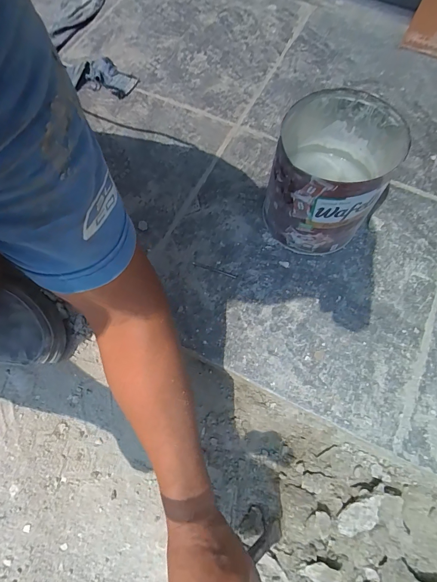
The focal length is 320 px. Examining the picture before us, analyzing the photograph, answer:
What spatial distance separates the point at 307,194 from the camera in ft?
1.23

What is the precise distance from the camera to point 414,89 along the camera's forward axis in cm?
61.4

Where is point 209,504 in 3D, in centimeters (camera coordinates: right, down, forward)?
(-1.0, 22.4, 33.9)

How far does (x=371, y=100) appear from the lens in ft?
1.33

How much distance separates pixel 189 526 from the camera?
1.048 ft

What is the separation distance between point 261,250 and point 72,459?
1.337 feet

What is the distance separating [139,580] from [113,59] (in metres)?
0.89

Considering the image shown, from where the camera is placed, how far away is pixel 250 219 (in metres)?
0.52

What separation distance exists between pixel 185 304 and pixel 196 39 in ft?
1.98

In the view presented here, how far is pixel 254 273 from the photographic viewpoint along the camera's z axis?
48.2 centimetres

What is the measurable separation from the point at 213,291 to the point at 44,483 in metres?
0.36

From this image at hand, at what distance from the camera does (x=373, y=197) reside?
0.38 meters

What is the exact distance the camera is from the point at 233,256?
49.2 cm

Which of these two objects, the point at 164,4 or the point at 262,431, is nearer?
the point at 262,431

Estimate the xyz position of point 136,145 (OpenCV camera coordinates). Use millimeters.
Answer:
(-147, -261, 581)

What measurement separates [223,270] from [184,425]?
9.15 inches

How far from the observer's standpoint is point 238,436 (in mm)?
450

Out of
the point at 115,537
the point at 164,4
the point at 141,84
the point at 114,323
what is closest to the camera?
the point at 114,323

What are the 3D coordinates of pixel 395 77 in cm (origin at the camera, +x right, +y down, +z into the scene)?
(33.6, -40.5, 61.4)

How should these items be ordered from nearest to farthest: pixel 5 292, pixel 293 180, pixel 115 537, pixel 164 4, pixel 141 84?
pixel 293 180 → pixel 115 537 → pixel 5 292 → pixel 141 84 → pixel 164 4

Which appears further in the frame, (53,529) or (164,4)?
(164,4)

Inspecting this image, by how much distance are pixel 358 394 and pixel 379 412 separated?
33mm

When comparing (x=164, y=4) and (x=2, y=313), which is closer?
(x=2, y=313)
